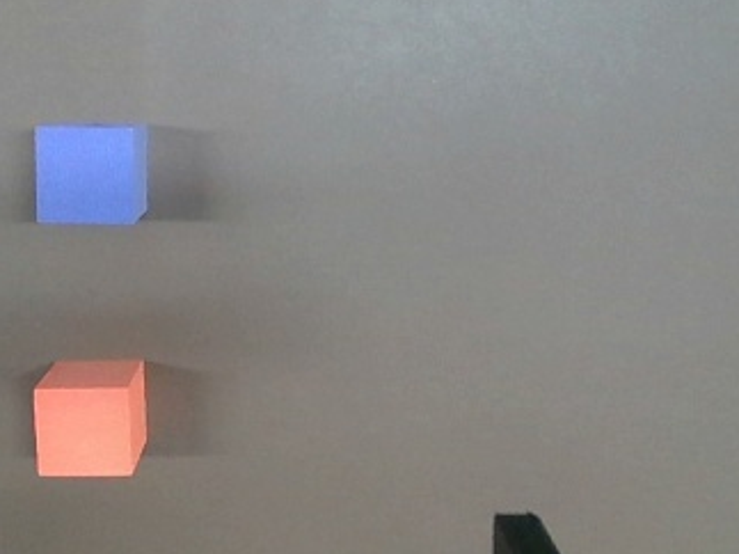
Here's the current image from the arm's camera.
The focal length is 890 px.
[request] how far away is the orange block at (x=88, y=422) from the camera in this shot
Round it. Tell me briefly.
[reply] Roughly 22 in from the viewpoint.
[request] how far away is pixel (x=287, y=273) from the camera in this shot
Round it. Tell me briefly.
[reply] Roughly 24 in from the viewpoint.
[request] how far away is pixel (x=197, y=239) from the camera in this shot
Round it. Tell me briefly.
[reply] Roughly 24 in from the viewpoint.
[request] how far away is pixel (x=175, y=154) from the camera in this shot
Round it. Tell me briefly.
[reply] Roughly 23 in from the viewpoint.
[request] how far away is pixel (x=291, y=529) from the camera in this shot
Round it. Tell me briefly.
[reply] Roughly 26 in from the viewpoint.
